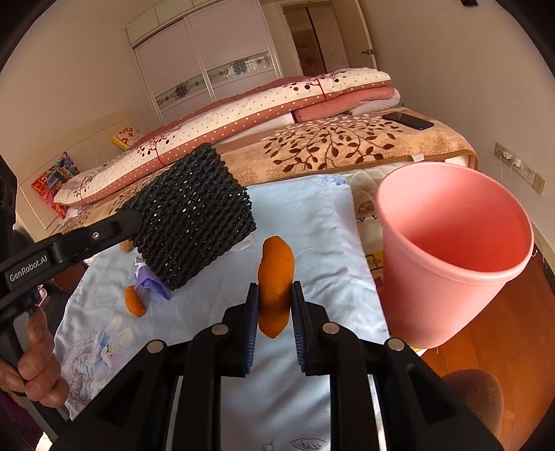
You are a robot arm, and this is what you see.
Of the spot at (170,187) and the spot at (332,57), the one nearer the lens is the spot at (170,187).
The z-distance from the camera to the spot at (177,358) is 67 millimetres.
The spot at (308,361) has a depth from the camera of 66 millimetres.
